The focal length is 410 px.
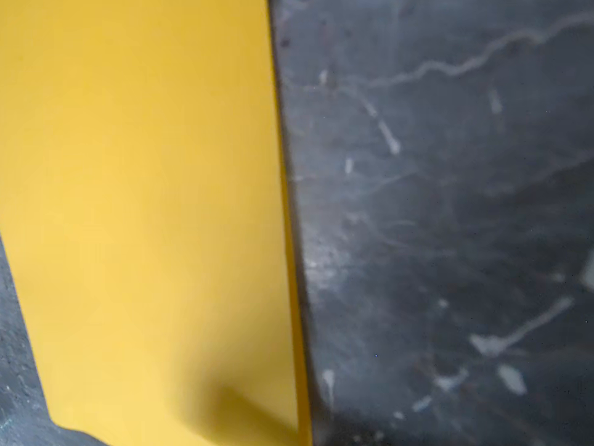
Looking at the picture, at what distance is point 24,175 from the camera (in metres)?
0.110

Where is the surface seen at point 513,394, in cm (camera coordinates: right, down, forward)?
(3.3, 2.5, 7.0)

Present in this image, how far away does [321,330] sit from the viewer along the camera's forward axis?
0.274 feet

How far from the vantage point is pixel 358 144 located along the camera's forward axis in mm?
69

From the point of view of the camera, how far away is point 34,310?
13.6 centimetres

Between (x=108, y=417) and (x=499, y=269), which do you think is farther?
(x=108, y=417)

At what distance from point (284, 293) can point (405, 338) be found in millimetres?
23

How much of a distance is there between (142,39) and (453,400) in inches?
3.29

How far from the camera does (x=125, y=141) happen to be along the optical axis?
8.8cm

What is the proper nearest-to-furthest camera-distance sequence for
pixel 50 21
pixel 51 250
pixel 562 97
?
pixel 562 97 < pixel 50 21 < pixel 51 250

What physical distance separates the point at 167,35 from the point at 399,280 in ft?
0.192

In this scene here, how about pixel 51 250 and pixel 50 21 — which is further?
pixel 51 250

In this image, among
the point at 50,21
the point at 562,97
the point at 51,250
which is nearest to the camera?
the point at 562,97

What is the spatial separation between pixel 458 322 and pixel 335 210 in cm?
2.6

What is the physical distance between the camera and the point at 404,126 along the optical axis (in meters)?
0.065

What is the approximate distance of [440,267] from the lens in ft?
0.226

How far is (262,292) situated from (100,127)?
50 millimetres

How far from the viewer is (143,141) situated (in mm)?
85

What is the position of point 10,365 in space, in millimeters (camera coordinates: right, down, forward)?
(-133, 62, 173)

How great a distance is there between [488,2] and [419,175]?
0.072 ft

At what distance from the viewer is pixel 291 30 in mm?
67

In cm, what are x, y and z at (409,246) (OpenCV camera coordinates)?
(1.7, 0.4, 7.0)
